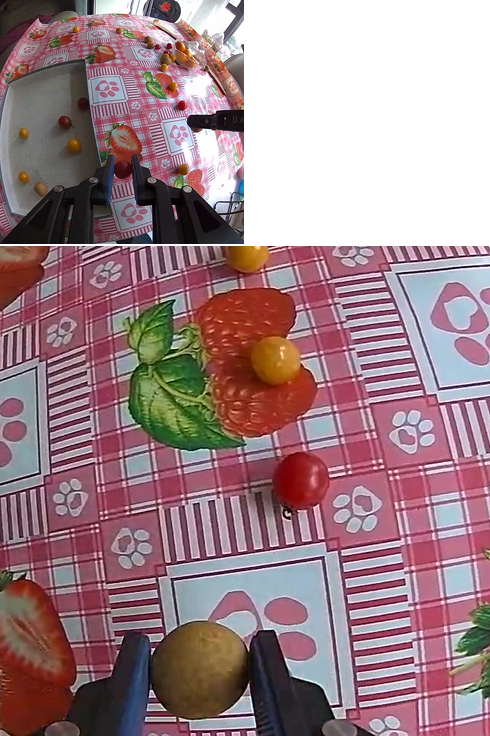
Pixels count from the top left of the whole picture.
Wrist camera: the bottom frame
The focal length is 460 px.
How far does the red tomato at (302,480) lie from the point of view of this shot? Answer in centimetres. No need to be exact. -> roughly 17 centimetres
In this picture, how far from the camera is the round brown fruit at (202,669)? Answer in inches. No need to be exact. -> roughly 4 inches
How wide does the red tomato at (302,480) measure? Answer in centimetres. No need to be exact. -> roughly 2 centimetres
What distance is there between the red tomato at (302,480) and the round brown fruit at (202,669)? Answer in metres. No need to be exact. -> roughly 0.09 metres
